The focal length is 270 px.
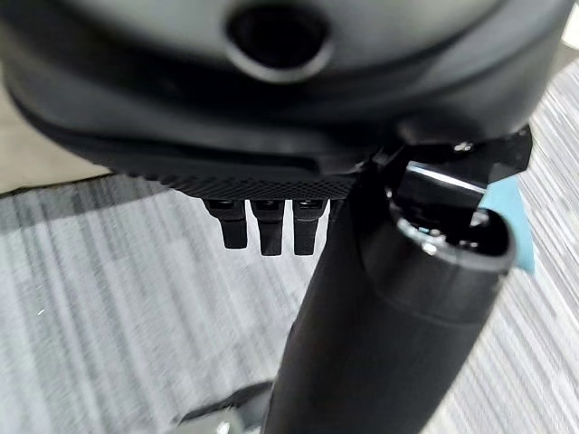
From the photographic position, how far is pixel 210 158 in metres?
0.063

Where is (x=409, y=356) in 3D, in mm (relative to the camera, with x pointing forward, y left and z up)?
(70, -27, -33)

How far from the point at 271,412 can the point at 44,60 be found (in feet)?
0.413

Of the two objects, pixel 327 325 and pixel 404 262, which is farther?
pixel 327 325

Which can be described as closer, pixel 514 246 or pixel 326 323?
pixel 514 246

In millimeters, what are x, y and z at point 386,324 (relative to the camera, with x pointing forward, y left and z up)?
(71, -22, -25)

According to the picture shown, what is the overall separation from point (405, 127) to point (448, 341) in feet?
0.166

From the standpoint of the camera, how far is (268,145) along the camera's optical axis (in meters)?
0.061

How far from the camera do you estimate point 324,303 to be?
86 mm

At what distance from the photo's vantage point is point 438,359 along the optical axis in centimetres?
6.8

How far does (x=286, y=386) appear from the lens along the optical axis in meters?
0.102

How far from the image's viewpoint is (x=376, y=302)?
0.233 ft

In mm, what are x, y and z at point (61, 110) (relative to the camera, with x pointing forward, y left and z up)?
(56, 50, 24)

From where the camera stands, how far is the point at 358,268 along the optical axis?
7.3 centimetres

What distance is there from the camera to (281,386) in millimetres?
106

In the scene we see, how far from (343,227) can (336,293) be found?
0.066ft

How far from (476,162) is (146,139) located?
0.074 meters

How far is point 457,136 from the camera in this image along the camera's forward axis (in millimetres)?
59

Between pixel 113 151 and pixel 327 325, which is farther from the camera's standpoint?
pixel 327 325

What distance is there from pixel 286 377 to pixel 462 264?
78mm

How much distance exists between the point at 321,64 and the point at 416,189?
3.3 centimetres
